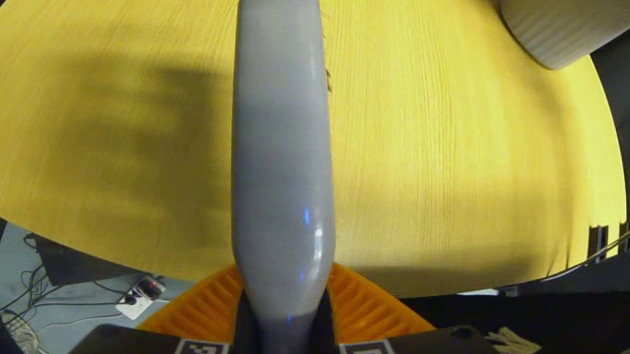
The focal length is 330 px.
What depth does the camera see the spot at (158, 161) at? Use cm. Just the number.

23.7

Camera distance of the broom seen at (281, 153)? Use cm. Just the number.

10.9

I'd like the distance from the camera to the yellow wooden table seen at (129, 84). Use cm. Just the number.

23.9

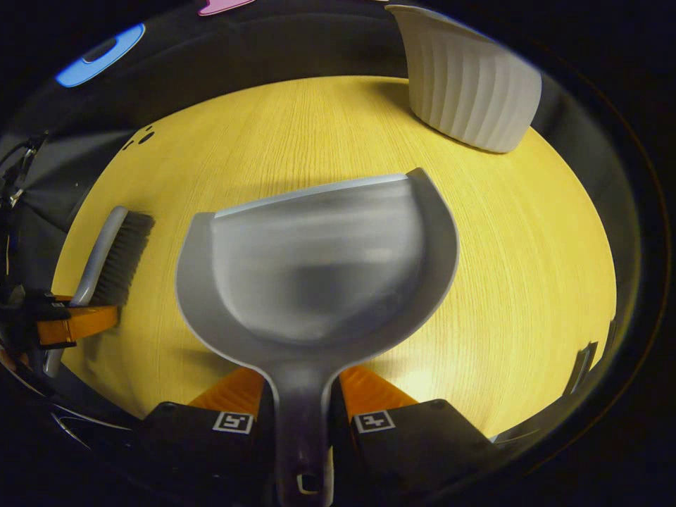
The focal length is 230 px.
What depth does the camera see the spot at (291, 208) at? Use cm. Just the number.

18.8

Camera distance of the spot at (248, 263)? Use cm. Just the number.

17.9

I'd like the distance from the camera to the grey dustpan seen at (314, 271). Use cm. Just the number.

17.4

